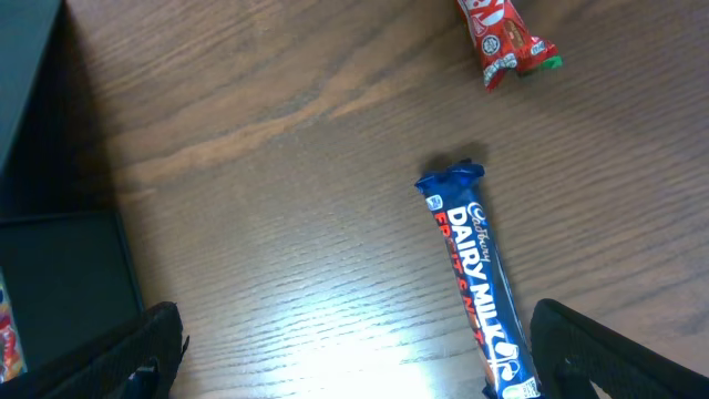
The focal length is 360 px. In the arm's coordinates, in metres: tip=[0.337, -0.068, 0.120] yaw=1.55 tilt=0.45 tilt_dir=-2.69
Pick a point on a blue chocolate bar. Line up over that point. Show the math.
Blue chocolate bar: pixel (449, 187)
Spot straight below the gripper: (398, 247)
Gap right in the picture: about 0.029 m
Gap up in the picture: about 0.037 m
Picture right, in the arm's axes = (cos(yaw), sin(yaw)) = (cos(1.55), sin(1.55)) = (0.021, 1.000)
Picture up, in the arm's axes = (-sin(yaw), cos(yaw)) = (-1.000, 0.021)
Move = gap right * picture right + gap up * picture up = 0.029 * (0.021, 1.000) + 0.037 * (-1.000, 0.021) = (-0.036, 0.030) m
Goal = tip + move = (0.337, -0.068) + (-0.036, 0.030) = (0.301, -0.038) m
Length of the move = sqrt((-0.036)^2 + 0.030^2) = 0.047 m
Already lined up (within 0.02 m)? 0.047 >= 0.02, so no
